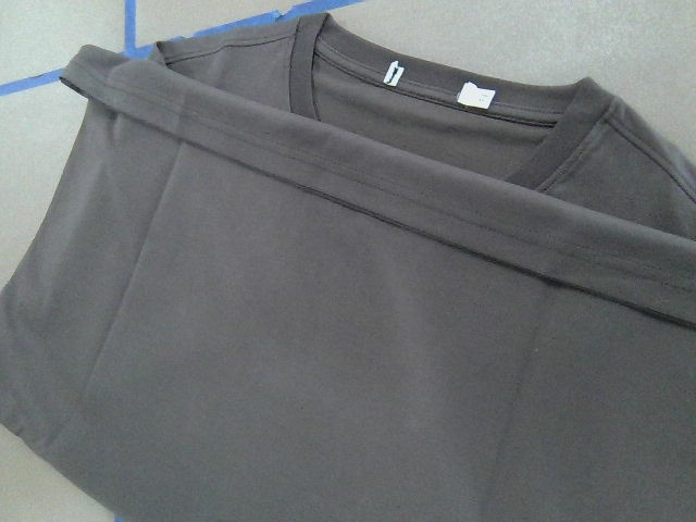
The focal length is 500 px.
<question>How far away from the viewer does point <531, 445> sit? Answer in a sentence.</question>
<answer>The image puts point <531, 445> at a depth of 26.6 cm.</answer>
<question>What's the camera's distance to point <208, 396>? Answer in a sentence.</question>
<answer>The camera sees point <208, 396> at a depth of 32.0 cm.</answer>
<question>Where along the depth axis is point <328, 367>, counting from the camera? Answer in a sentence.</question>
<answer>Looking through the camera, point <328, 367> is about 30.4 cm away.</answer>
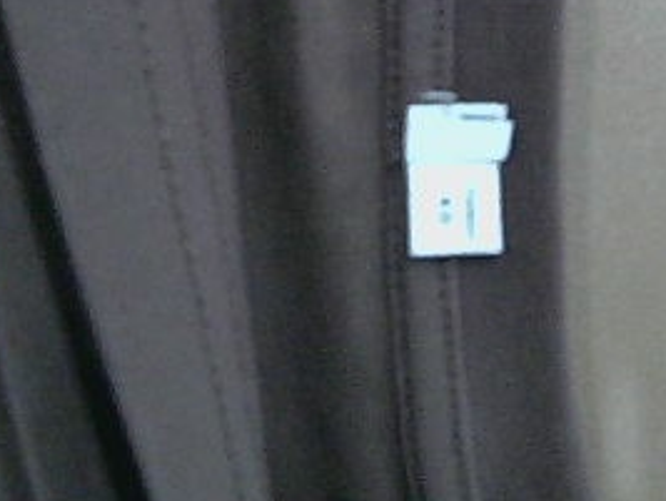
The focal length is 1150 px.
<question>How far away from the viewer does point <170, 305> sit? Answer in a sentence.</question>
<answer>The image puts point <170, 305> at a depth of 13.9 cm.</answer>
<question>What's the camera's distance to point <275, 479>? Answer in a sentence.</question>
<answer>The camera sees point <275, 479> at a depth of 15.1 cm.</answer>
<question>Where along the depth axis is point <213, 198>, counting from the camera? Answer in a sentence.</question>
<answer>Looking through the camera, point <213, 198> is about 13.8 cm away.</answer>
